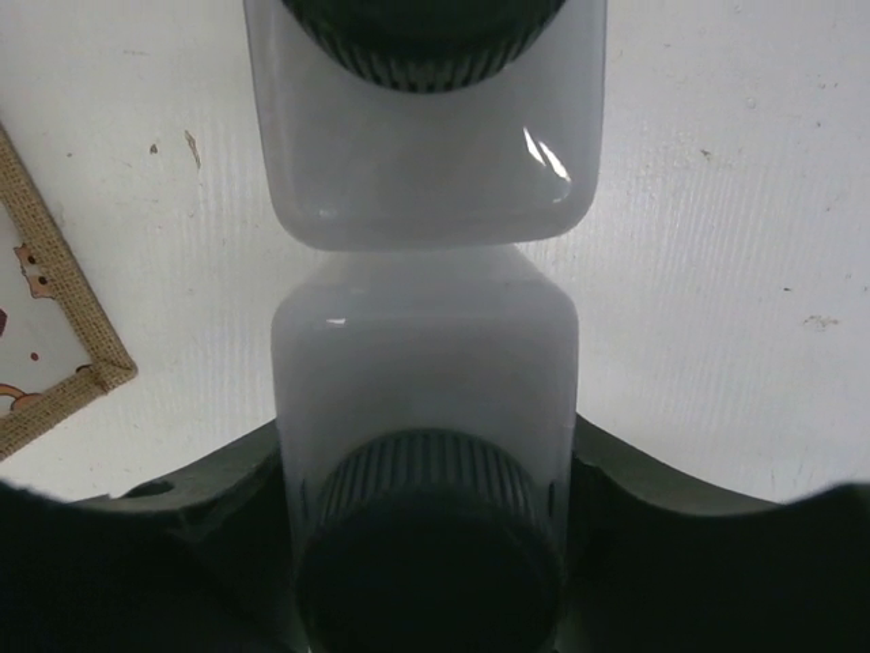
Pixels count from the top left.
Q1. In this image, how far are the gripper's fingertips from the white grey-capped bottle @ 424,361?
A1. Looks like 74 millimetres.

